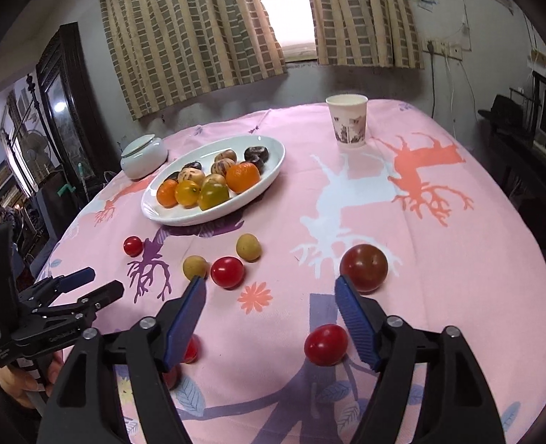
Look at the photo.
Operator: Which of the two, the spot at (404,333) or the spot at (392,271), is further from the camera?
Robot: The spot at (392,271)
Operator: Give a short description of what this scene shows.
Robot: A table with a pink patterned cloth has small round fruits or vegetables scattered over it, with more of them gathered in a dish. Dark gripper fingers reach in from the bottom of the view. Patterned curtains hang at a window in the background.
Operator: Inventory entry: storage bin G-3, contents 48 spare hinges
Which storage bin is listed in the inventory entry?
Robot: G-3
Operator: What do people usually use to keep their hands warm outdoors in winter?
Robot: Gloves or mittens.
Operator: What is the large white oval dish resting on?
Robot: The dish is on the table covered with a pink patterned cloth.
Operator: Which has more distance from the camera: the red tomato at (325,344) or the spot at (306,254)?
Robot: The spot at (306,254)
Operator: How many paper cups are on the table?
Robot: Just one.
